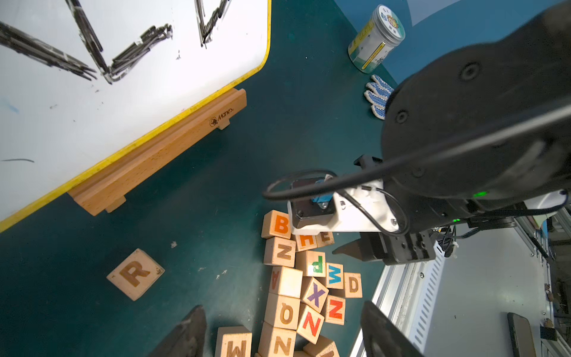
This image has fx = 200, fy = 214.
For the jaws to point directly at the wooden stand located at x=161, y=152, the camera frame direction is up.
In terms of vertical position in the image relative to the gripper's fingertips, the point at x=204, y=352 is further down.
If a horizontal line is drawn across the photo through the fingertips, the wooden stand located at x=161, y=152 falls above it.
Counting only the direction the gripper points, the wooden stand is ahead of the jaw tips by 11.5 cm.
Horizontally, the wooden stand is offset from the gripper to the left.
